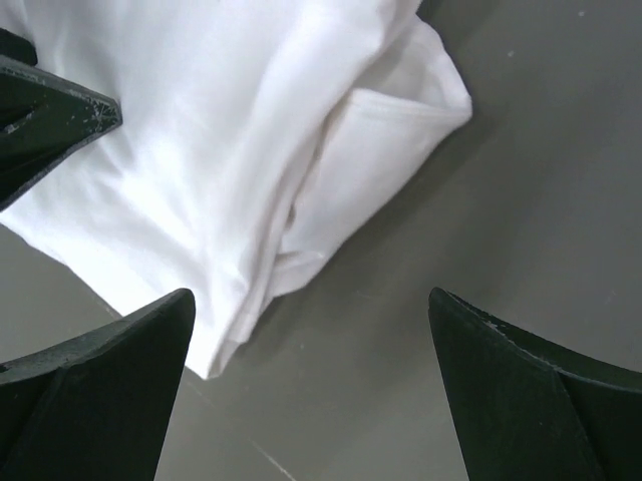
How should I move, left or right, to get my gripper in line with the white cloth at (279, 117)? left
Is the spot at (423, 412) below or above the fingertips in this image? below
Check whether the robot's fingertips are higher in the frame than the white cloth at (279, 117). no
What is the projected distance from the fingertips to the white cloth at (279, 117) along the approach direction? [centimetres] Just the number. 5.8
